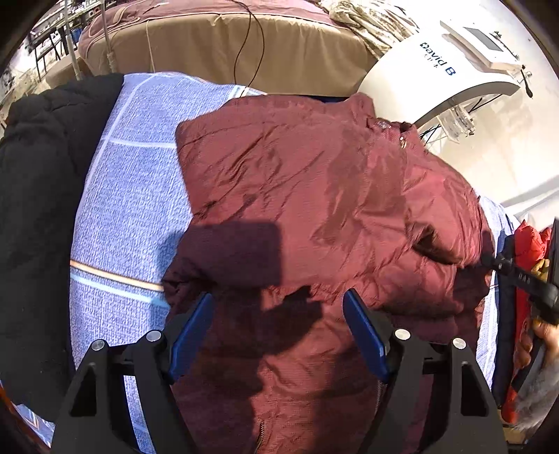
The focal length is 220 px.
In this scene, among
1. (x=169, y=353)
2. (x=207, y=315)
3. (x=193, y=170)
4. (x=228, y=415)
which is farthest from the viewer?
(x=193, y=170)

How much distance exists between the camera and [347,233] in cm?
20.0

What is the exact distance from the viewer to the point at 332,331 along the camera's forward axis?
0.18 metres

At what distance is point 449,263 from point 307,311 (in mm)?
218

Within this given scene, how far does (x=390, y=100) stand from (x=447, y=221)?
0.76 meters

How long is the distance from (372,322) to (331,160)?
17.2 cm

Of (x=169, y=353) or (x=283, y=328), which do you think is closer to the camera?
(x=169, y=353)

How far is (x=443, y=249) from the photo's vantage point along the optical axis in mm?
216

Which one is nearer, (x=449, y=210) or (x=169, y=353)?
(x=169, y=353)

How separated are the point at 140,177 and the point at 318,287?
0.23 meters

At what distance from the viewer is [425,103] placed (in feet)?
1.78

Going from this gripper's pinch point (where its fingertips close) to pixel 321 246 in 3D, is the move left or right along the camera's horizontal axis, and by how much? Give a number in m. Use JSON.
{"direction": "right", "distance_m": 0.038}

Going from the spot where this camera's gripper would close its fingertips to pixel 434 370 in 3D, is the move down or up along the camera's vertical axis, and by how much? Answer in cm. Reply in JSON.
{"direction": "down", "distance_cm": 2.3}

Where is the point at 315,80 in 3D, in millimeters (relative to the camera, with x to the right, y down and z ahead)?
(187, -793, 887)

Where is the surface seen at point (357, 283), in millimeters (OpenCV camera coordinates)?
(82, 49, 209)

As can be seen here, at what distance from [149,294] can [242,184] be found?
14.5 cm

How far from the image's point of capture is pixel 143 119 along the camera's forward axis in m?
0.22

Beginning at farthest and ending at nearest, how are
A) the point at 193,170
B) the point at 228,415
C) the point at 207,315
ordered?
the point at 193,170 > the point at 228,415 > the point at 207,315

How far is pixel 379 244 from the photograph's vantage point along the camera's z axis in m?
0.21

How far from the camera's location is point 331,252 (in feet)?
0.62

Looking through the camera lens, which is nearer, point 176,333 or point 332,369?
point 176,333

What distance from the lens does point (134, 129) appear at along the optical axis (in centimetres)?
21.5

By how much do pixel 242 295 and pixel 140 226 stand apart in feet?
0.44

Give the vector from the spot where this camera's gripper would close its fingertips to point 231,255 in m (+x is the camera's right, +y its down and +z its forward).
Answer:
(-0.038, -0.019, 0.041)

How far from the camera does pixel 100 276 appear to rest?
16.8 cm

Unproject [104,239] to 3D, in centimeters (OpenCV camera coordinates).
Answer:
(-19.1, 0.5, 18.0)

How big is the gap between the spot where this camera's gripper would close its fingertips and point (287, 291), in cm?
6.1
